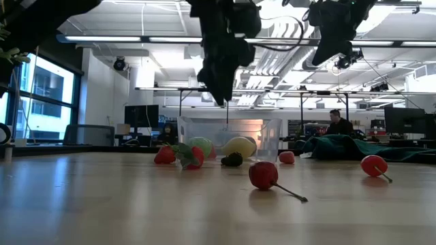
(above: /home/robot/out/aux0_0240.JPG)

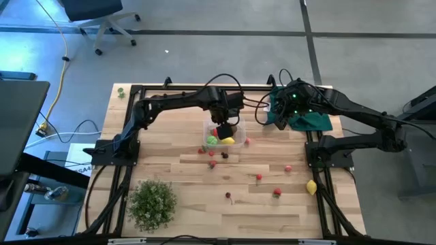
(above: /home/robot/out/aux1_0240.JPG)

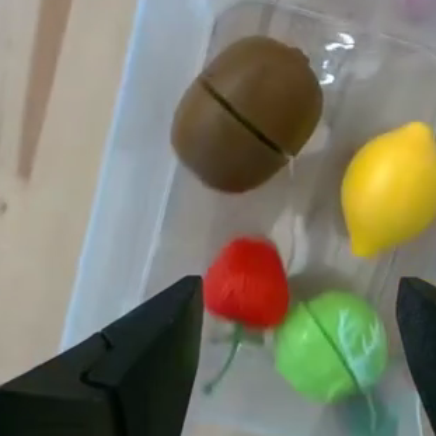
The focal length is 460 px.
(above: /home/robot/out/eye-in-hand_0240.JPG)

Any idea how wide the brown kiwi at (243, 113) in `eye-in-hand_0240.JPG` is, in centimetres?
5.0 cm
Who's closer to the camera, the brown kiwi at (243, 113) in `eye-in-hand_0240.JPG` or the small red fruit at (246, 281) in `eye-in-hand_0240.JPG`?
the brown kiwi
